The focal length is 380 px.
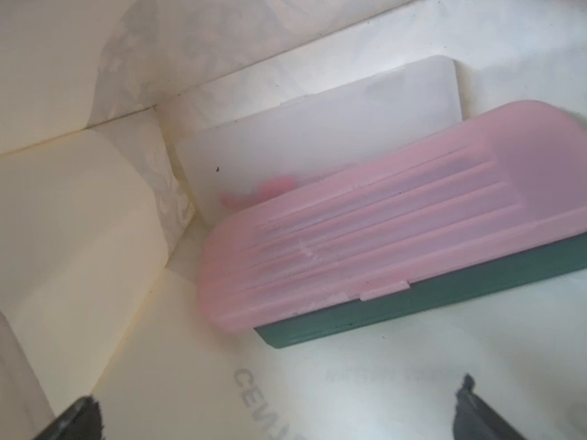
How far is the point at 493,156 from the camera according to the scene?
209 mm

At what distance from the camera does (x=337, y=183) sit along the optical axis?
0.249 meters

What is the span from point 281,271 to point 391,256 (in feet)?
0.219

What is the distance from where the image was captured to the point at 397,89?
243mm

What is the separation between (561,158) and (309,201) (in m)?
0.138

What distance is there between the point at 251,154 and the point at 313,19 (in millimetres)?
102

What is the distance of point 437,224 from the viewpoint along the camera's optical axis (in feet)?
0.671

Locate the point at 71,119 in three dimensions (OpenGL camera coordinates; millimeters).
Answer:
(-120, 51, -194)

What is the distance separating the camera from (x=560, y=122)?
203 mm

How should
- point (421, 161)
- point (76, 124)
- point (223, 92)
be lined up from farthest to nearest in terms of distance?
1. point (223, 92)
2. point (421, 161)
3. point (76, 124)

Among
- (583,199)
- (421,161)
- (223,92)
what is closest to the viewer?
(583,199)

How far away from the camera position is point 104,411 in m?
0.185

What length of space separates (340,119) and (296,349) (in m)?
0.143

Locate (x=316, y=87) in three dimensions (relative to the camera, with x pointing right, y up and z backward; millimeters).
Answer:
(15, 85, -253)

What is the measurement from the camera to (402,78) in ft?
0.786

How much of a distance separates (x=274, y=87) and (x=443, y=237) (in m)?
0.144

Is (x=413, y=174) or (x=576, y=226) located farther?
(x=413, y=174)

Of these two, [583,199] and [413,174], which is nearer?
[583,199]

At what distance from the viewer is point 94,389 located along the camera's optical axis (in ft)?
0.623

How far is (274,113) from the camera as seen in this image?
265 mm

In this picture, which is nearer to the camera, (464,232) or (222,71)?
(464,232)

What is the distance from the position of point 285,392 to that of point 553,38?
246mm

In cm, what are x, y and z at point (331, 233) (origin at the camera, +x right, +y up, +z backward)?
(2.2, -0.7, -23.0)
